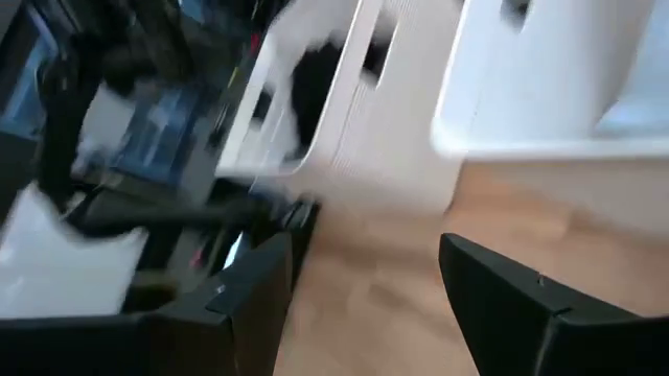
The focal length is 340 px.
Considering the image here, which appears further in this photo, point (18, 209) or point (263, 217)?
point (18, 209)

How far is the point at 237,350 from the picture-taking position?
0.062 meters

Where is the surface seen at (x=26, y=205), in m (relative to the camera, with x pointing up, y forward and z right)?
(-0.122, 2.703, -2.508)

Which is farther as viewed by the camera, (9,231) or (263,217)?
(9,231)

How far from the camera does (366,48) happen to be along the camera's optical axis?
340 mm

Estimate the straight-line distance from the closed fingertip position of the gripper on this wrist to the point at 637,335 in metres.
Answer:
0.070

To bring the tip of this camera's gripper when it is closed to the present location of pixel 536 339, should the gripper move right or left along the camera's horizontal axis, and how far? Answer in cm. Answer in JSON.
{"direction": "right", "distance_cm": 2.7}

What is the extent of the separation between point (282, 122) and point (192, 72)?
0.947 ft

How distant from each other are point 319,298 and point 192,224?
265 mm

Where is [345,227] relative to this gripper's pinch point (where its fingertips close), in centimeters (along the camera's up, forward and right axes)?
(-4.9, 51.3, 0.1)

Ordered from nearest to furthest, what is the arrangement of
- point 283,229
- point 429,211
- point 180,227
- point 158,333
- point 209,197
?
point 158,333 → point 429,211 → point 180,227 → point 283,229 → point 209,197

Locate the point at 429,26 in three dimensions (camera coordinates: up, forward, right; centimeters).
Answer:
(19.1, 39.6, 10.5)

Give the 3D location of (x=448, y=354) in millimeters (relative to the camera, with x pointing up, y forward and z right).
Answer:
(-182, 375, 121)

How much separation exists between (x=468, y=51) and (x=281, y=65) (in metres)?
0.549

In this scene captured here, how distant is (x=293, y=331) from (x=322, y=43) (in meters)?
0.548

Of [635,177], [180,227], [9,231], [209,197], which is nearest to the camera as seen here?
[635,177]

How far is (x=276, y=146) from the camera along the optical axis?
67.7 centimetres

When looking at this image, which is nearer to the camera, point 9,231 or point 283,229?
point 283,229

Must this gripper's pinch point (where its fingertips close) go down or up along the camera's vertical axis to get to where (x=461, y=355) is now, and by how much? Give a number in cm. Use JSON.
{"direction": "down", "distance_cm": 15.9}

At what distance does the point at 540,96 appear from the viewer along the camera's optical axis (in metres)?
0.232

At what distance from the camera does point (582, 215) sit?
0.313m

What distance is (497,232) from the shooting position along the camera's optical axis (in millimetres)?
377

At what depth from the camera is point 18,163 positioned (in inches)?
109.66

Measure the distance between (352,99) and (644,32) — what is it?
26.9 cm

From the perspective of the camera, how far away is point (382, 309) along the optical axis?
479mm

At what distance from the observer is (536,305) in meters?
0.064

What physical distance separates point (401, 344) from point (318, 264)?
261mm
